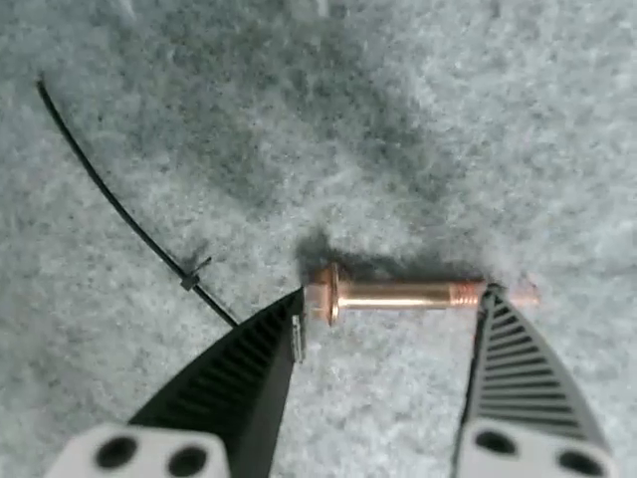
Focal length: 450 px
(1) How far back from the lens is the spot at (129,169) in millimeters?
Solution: 150 millimetres.
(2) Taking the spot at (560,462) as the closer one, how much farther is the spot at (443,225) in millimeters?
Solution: 86 millimetres.
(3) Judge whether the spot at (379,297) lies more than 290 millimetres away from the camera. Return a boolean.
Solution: False
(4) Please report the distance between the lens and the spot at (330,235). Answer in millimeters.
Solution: 155 millimetres.
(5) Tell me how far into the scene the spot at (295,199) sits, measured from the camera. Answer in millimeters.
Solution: 152 millimetres.
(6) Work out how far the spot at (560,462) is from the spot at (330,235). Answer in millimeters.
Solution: 99 millimetres.
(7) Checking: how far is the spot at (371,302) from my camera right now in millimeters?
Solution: 151 millimetres.
